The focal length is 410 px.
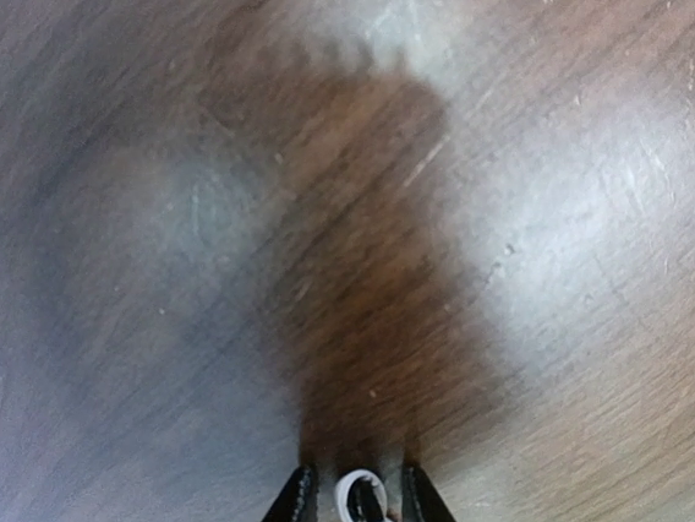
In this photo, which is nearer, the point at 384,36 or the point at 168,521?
the point at 384,36

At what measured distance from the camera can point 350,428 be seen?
3.32 inches

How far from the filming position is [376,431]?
0.277ft

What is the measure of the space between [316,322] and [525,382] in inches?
1.78

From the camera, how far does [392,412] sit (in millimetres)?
82

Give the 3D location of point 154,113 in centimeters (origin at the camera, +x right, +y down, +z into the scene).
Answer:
(-3.3, -2.6, 6.3)

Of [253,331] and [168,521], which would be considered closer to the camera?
[253,331]

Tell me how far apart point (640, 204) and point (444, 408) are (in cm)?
5.7

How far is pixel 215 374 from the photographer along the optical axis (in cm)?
8.1

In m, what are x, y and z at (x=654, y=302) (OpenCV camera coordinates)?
(0.064, 0.008, 0.070)

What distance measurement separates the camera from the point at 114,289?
76mm

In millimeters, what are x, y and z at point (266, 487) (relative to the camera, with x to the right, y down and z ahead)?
(-21, 58, 94)

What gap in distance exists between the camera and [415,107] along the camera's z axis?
6.1 cm

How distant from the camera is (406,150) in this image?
0.208 ft

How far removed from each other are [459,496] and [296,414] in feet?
0.162

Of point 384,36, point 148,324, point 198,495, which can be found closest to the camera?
point 384,36

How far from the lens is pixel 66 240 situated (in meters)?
0.073

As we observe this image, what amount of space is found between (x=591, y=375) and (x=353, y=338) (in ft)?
0.175

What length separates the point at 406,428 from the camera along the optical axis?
8.4 centimetres

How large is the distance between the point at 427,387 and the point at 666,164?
0.213 ft

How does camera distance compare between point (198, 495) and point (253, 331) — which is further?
point (198, 495)

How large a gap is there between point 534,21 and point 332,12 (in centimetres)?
3.2

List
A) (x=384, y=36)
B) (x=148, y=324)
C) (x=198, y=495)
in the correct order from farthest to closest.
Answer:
(x=198, y=495) > (x=148, y=324) > (x=384, y=36)
